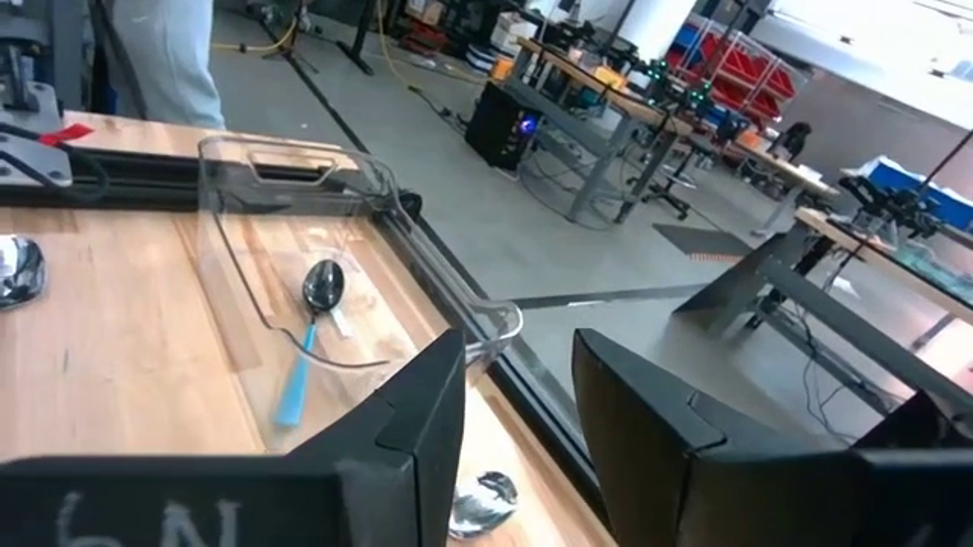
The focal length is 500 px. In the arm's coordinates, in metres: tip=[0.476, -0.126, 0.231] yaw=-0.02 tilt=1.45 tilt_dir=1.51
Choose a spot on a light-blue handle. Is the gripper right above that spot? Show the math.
Light-blue handle: at (295, 389)
Spot straight below the gripper: below the image
Error right in the image ~ -0.071 m
Error up in the image ~ 0.184 m
Image right, in the arm's axes = (cos(yaw), sin(yaw)) = (cos(-0.02), sin(-0.02)) = (1.000, -0.020)
Image up, in the arm's axes = (-sin(yaw), cos(yaw)) = (0.020, 1.000)
Move = error right * image right + error up * image up = -0.071 * (1.000, -0.020) + 0.184 * (0.020, 1.000) = (-0.067, 0.185) m
Goal = tip + move = (0.476, -0.126) + (-0.067, 0.185) = (0.409, 0.059) m
Length of the move = sqrt((-0.067)**2 + 0.185**2) = 0.197 m
Lined up (within 0.02 m)? 0.197 >= 0.02, so no
